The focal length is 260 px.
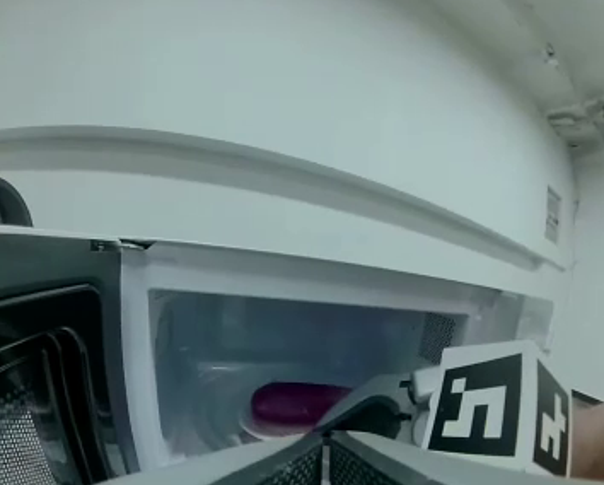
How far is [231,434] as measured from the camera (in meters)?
0.23

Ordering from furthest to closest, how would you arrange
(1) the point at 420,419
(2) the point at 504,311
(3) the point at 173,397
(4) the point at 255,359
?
(4) the point at 255,359 > (3) the point at 173,397 > (2) the point at 504,311 > (1) the point at 420,419

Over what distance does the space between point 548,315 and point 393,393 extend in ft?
0.71

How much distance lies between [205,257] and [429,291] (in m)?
0.18

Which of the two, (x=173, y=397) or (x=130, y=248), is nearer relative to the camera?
(x=130, y=248)

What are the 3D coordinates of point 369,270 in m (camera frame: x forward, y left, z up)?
(0.186, -0.050, -0.020)

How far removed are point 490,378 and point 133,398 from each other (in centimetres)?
22.7

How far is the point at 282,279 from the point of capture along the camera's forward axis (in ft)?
0.57

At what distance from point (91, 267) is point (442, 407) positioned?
19.9 centimetres

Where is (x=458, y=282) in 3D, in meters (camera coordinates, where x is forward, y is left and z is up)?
(0.208, -0.142, -0.031)

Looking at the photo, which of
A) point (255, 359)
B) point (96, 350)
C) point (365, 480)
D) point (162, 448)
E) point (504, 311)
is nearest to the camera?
point (365, 480)

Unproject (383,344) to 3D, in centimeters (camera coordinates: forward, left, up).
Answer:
(35.4, -12.2, -15.1)

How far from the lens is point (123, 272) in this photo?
14.3cm

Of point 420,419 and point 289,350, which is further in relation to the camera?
point 289,350

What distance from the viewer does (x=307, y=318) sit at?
455 mm

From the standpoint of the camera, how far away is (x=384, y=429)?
0.16 meters

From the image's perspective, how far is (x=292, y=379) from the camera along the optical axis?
1.321 feet

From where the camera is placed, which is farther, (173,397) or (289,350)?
(289,350)

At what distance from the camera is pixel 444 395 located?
0.12m

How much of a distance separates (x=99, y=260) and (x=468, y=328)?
300 millimetres

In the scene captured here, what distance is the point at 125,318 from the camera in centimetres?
14.3

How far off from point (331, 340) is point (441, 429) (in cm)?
37.2

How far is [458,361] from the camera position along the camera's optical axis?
127 mm
